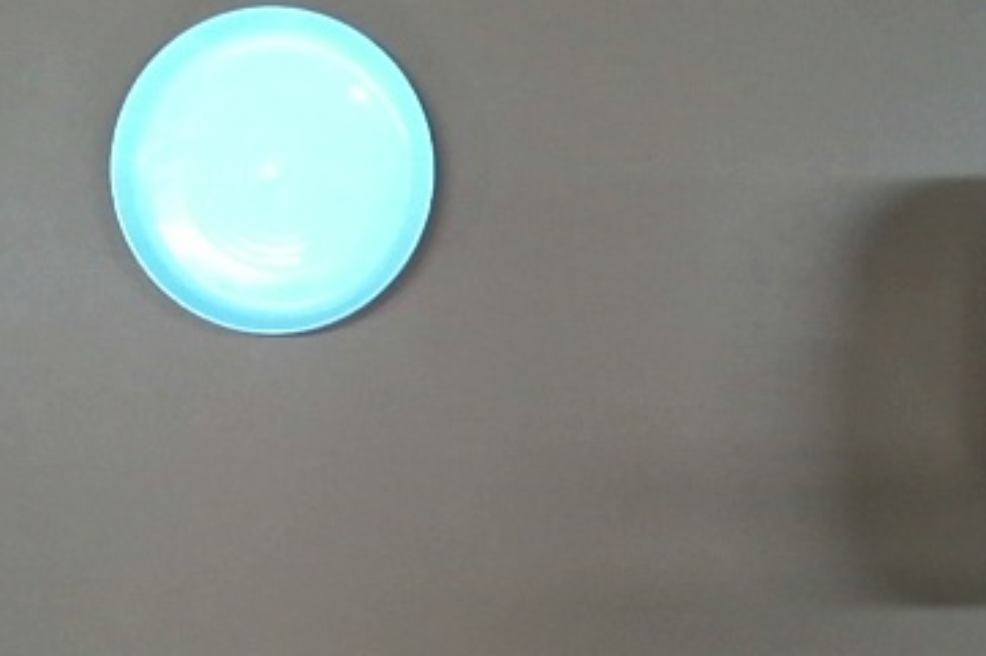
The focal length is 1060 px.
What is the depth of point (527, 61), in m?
0.62
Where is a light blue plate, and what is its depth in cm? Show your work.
Position in the image: (271, 153)
Edges: (272, 6), (272, 333)
Size in the image = 333 - 6 = 327 px
True size ≈ 18.6 cm
Distance = focal length · true size / size in the image = 1060 · 18.6 / 327 = 60.3 cm
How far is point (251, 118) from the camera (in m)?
0.61
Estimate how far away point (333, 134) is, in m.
0.61
